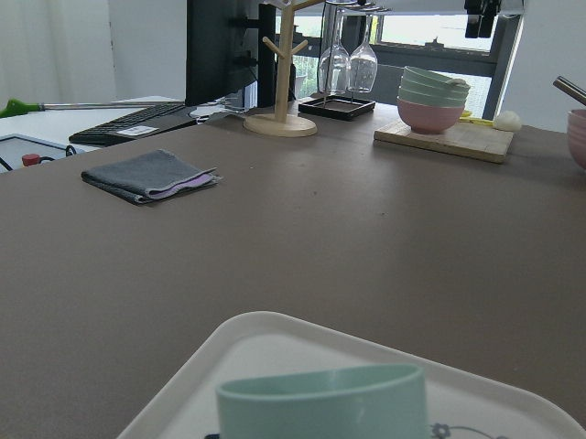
Input: Estimate, in the real 3D scene, the distance from the point at <385, 255> to the point at <449, 207>. Give it in inches. Reply in plain English.
Output: The point at <385, 255> and the point at <449, 207> are 6.8 in apart.
Input: Which object has the greater depth, the point at <230, 348> or the point at <513, 282>? Reply in plain English.
Output: Of the point at <230, 348> and the point at <513, 282>, the camera is farther from the point at <513, 282>.
Input: Tell me if the point at <193, 275> is farther away than the point at <449, 207>. True or false?
Output: false
Input: Farther one, the point at <385, 255> or the point at <57, 136>? Reply in plain English.
Output: Depth comparison of the point at <385, 255> and the point at <57, 136>: the farther is the point at <57, 136>.
Input: Taking depth into account, what's the distance between the point at <230, 348> and the point at <293, 53> in inches? Reply in plain English.
Output: From the point at <230, 348> to the point at <293, 53> it is 27.0 in.
Input: Work out how far the point at <293, 53> is from the camera's viewpoint. Give it in inches. Reply in plain English.
Output: The range from the camera to the point at <293, 53> is 32.4 in.
